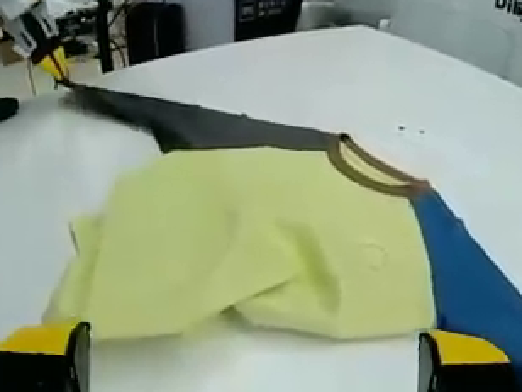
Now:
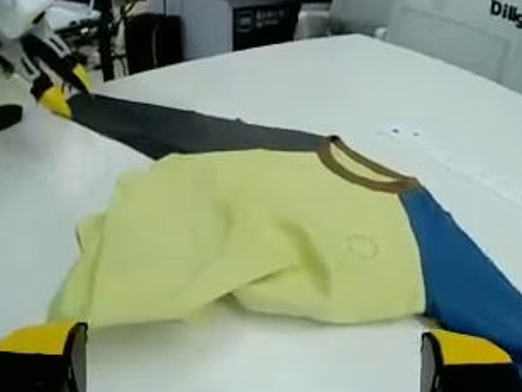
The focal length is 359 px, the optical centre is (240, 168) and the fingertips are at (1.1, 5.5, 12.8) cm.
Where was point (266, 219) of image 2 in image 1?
[272, 224]
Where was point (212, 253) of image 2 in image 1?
[215, 260]
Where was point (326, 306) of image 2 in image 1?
[333, 320]
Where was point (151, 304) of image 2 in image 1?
[150, 313]
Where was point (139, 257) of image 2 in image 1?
[138, 263]
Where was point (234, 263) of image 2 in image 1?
[238, 272]
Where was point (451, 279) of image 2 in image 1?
[461, 292]
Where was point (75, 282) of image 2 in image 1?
[70, 285]
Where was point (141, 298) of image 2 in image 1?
[138, 310]
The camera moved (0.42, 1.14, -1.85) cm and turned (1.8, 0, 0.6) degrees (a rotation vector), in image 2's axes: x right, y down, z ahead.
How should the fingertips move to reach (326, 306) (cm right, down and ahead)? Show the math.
Same point in image 1: (333, 320)
Lens distortion: too large to triangulate
Depth ≈ 24.6 cm
Right of the camera ≈ 6.3 cm
Down from the camera ≈ 10.2 cm
From the fingertips = (right, down, depth) − fingertips = (6.3, 10.2, 24.6) − (1.1, 5.5, 12.8) = (5.2, 4.7, 11.8) cm
Between the fingers? no
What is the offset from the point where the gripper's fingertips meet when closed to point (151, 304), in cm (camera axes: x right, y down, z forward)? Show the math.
Same point in image 1: (150, 313)
Lens distortion: too large to triangulate
Depth ≈ 22.4 cm
Right of the camera ≈ -6.0 cm
Down from the camera ≈ 9.2 cm
From the fingertips = (right, down, depth) − fingertips = (-6.0, 9.2, 22.4) − (1.1, 5.5, 12.8) = (-7.1, 3.7, 9.6) cm
Between the fingers? no
